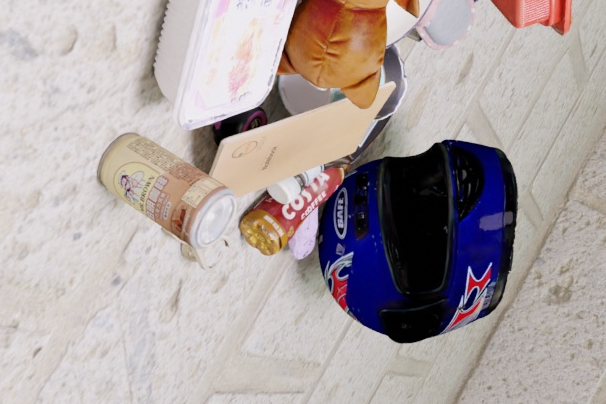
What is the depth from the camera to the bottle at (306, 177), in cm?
109.9
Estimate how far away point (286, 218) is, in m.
1.088
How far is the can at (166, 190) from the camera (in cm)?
79.8
